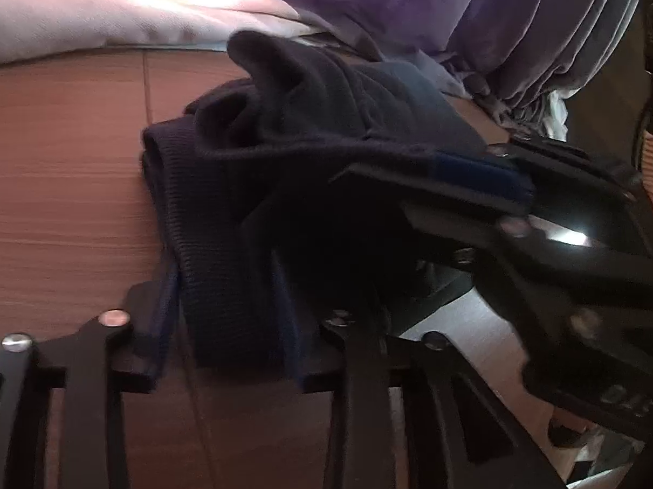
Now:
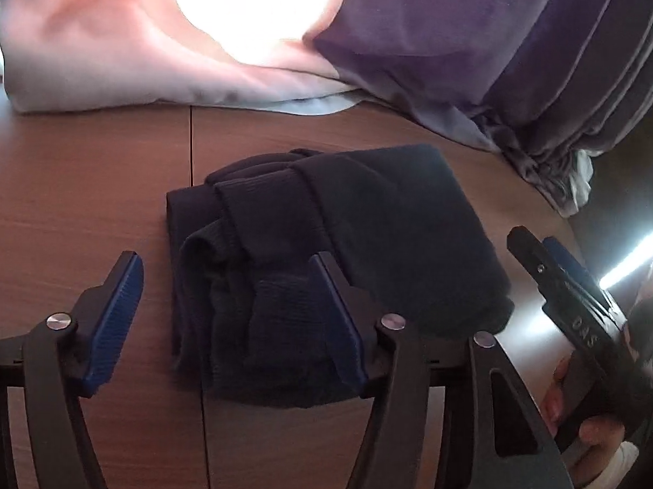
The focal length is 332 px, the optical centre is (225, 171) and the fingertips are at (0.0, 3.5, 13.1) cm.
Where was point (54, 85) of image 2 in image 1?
out of view
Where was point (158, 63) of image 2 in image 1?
[107, 2]
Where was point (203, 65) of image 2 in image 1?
[156, 6]
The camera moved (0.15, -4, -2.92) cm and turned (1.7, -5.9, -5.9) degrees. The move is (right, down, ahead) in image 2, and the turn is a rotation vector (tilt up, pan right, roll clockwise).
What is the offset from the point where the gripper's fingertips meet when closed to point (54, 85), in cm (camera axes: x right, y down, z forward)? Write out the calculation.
In image 1: out of view, so can't triangulate
Estimated depth ≈ 22.4 cm
Right of the camera ≈ -13.1 cm
Down from the camera ≈ -6.6 cm
Offset = (right, down, depth) - fingertips = (-13.1, -6.6, 22.4) - (0.0, 3.5, 13.1) = (-13.1, -10.1, 9.3) cm
Would the fingertips close on that exact spot? no
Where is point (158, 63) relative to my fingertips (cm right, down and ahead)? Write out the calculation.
In image 1: (107, 2)
Lens distortion: too large to triangulate
Estimated depth ≈ 25.8 cm
Right of the camera ≈ -5.5 cm
Down from the camera ≈ -8.9 cm
Offset = (right, down, depth) - fingertips = (-5.5, -8.9, 25.8) - (0.0, 3.5, 13.1) = (-5.5, -12.4, 12.7) cm
Would the fingertips close on that exact spot? no
